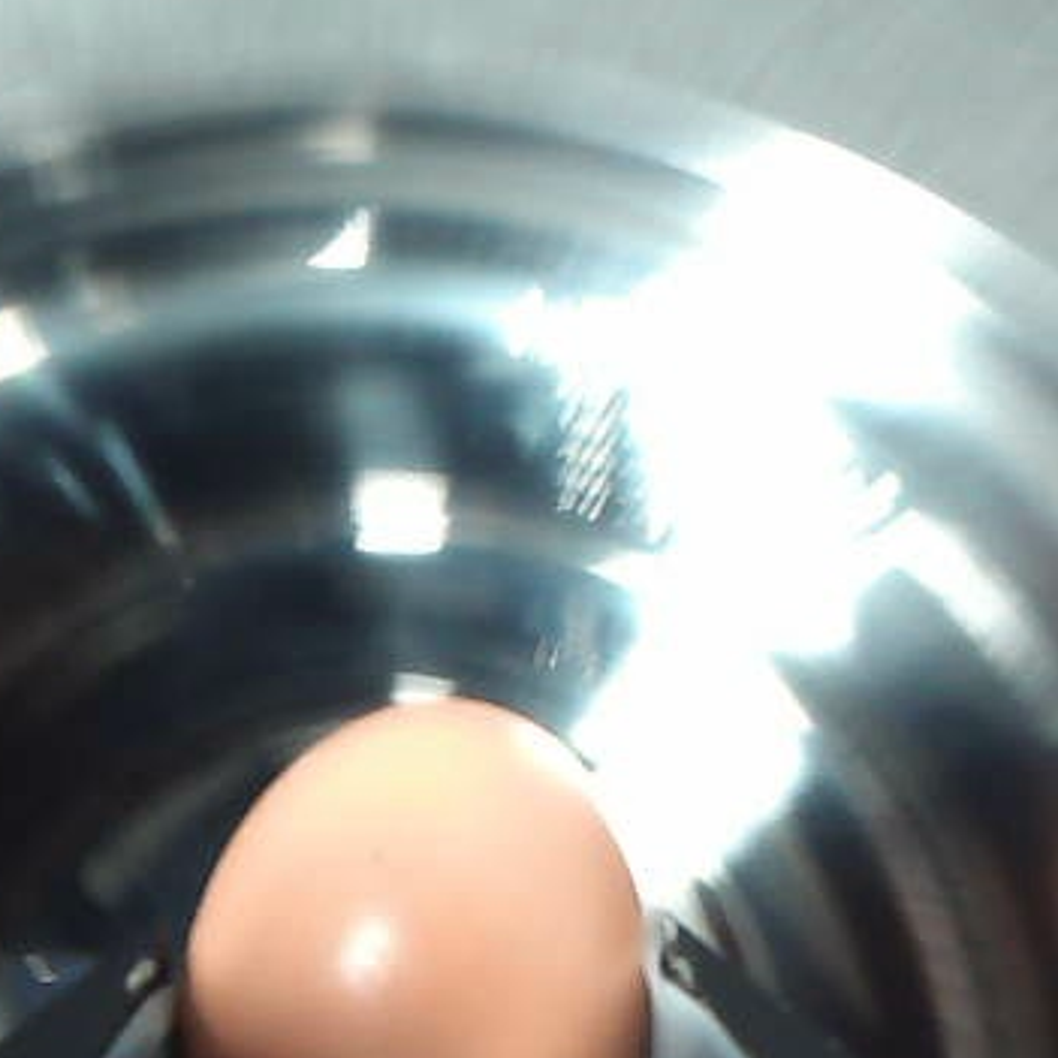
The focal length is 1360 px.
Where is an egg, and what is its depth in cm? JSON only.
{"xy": [411, 987], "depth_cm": 10.3}
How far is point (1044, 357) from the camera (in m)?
0.163
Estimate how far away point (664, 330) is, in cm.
18.6
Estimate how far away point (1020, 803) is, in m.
0.180
